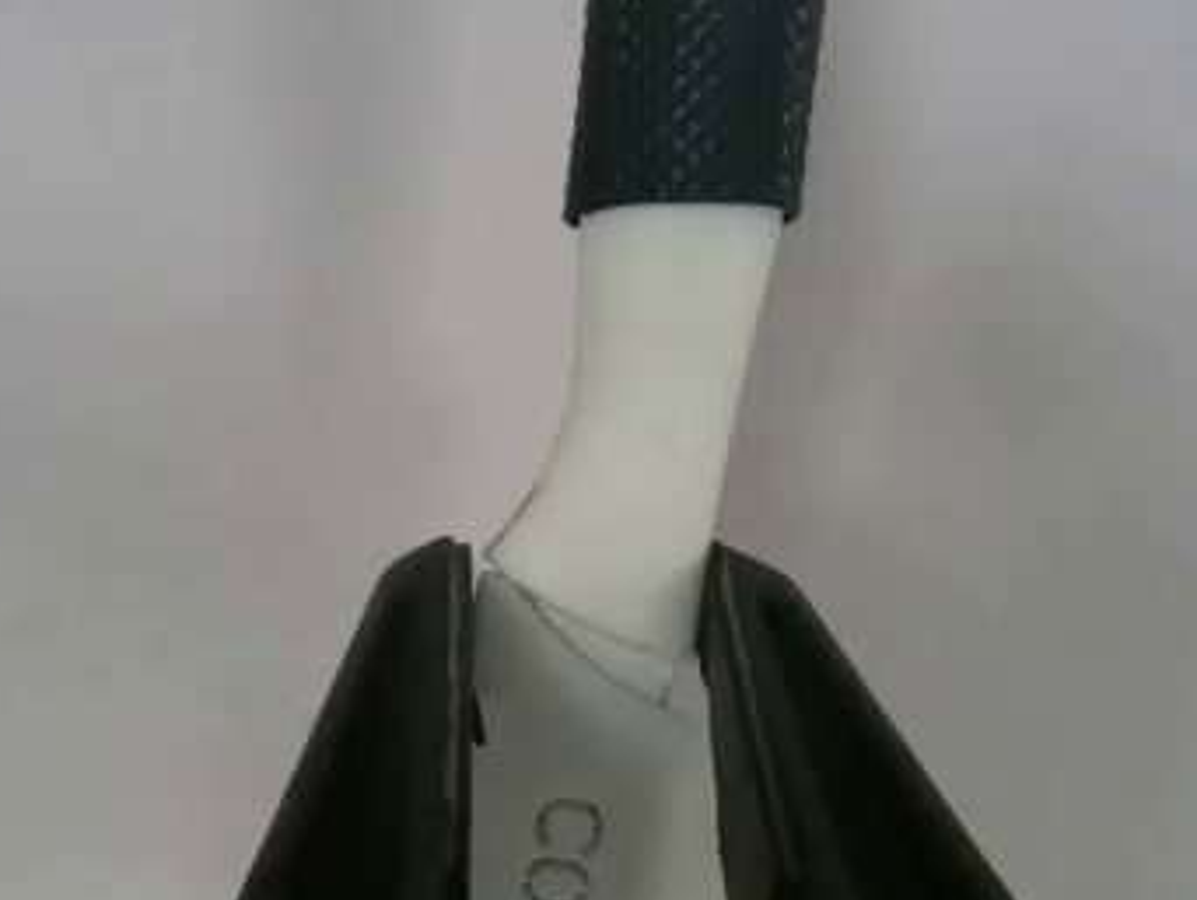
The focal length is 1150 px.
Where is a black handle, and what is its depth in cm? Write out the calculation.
Pixel: (694, 106)
Opposite edges: (579, 105), (810, 105)
Apparent size = 810 − 579 = 231 px
True size ≈ 2.2 cm
Depth = focal length × true size / apparent size = 1150 × 2.2 / 231 = 11.0 cm
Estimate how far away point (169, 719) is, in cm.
21.7
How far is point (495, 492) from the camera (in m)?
0.221
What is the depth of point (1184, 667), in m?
0.209
